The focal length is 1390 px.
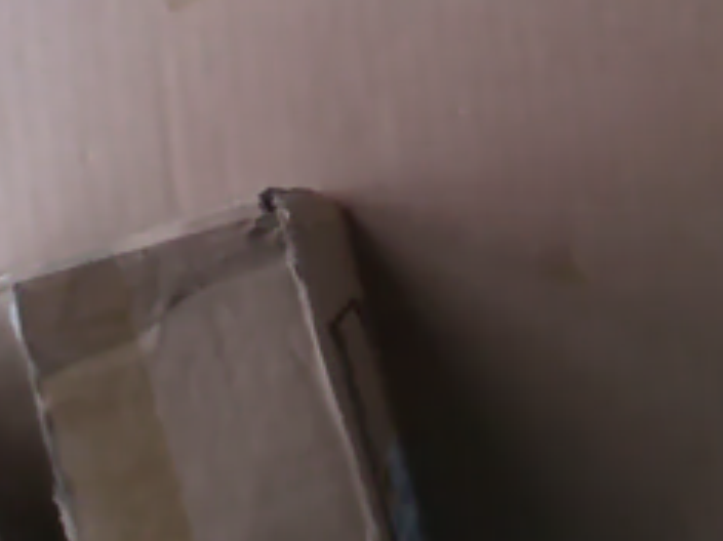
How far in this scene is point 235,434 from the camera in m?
0.263

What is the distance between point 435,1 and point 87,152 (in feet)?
0.363

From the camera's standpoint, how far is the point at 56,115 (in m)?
0.410

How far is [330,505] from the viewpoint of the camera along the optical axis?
0.881 ft

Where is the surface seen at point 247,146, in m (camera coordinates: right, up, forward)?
(-0.033, 0.036, 0.407)

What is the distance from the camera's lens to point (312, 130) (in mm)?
407

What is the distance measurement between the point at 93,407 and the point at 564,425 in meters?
0.188

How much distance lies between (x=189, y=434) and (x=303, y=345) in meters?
0.027

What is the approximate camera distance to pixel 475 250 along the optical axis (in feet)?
1.331

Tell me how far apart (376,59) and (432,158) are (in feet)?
0.109

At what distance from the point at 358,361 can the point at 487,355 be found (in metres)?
0.085

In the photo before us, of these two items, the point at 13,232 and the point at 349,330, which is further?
the point at 13,232

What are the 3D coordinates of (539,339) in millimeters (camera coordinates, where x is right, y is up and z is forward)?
(52, -20, 406)

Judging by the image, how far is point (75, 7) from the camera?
1.341 feet

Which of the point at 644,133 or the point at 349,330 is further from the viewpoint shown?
the point at 644,133

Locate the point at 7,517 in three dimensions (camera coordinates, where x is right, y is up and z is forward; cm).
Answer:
(-6.8, -4.8, 27.8)

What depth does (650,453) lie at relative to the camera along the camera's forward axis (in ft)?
1.330

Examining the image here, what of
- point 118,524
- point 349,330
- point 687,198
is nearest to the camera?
point 118,524

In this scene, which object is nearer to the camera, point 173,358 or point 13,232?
point 173,358

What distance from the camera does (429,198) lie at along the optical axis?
0.406 meters

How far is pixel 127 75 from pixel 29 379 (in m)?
0.155

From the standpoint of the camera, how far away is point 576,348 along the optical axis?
40.5 centimetres

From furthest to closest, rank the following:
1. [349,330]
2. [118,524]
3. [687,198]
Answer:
[687,198] > [349,330] > [118,524]
